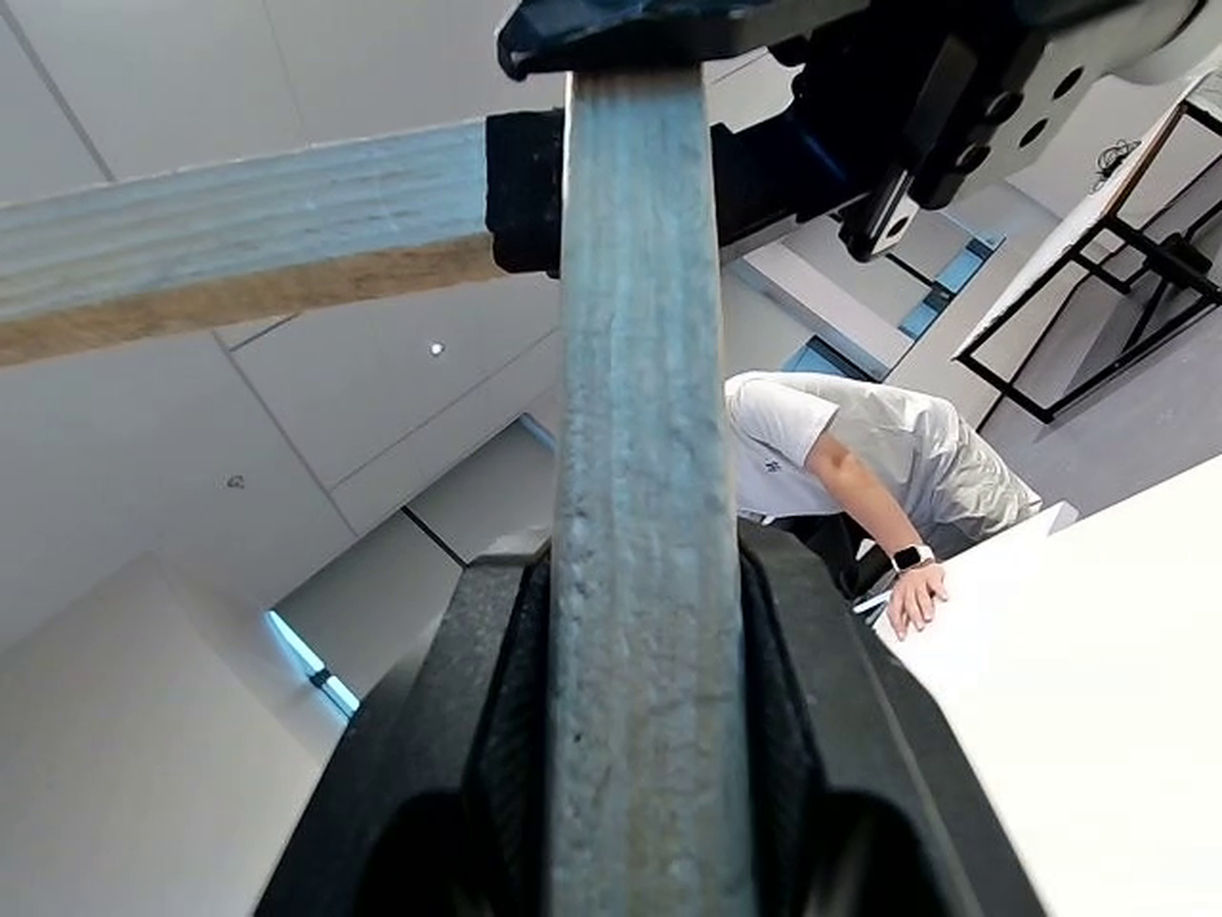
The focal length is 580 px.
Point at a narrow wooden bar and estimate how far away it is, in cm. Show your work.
Position in the image: (642, 480)
Endpoints: (558, 493), (732, 493)
Apparent size = 732 − 558 = 174 px
Real size ≈ 2.2 cm
Distance = focal length × real size ÷ apparent size = 580 × 2.2 ÷ 174 = 7.3 cm
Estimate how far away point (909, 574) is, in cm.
95.6
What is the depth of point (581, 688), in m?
0.066
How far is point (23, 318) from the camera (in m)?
0.109
